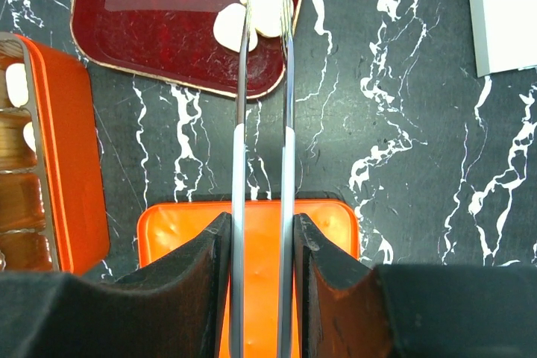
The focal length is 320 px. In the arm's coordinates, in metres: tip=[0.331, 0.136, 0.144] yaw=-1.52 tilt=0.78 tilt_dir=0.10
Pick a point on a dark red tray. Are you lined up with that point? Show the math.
Dark red tray: pixel (145, 37)
Spot straight below the gripper: (275, 188)
Offset right in the image ≈ -0.105 m
Offset up in the image ≈ 0.124 m
Image right, in the arm's axes = (cos(yaw), sin(yaw)) = (cos(-1.52), sin(-1.52)) = (0.051, -0.999)
Image up, in the arm's axes = (-sin(yaw), cos(yaw)) = (0.999, 0.051)
Move = offset right × image right + offset up × image up = -0.105 × (0.051, -0.999) + 0.124 × (0.999, 0.051) = (0.119, 0.111) m
New position = tip + move = (0.331, 0.136) + (0.119, 0.111) = (0.450, 0.247) m
Distance to move = √(0.119² + 0.111²) = 0.163 m
Lined up (within 0.02 m)? 0.163 ≥ 0.02, so no
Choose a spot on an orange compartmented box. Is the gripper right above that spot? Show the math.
Orange compartmented box: pixel (33, 206)
Spot straight below the gripper: (275, 188)
Offset right in the image ≈ -0.195 m
Offset up in the image ≈ -0.013 m
Image right, in the arm's axes = (cos(yaw), sin(yaw)) = (cos(-1.52), sin(-1.52)) = (0.051, -0.999)
Image up, in the arm's axes = (-sin(yaw), cos(yaw)) = (0.999, 0.051)
Move = offset right × image right + offset up × image up = -0.195 × (0.051, -0.999) + (-0.013) × (0.999, 0.051) = (-0.023, 0.194) m
New position = tip + move = (0.331, 0.136) + (-0.023, 0.194) = (0.308, 0.330) m
Distance to move = √((-0.023)² + 0.194²) = 0.195 m
Lined up (within 0.02 m)? 0.195 ≥ 0.02, so no
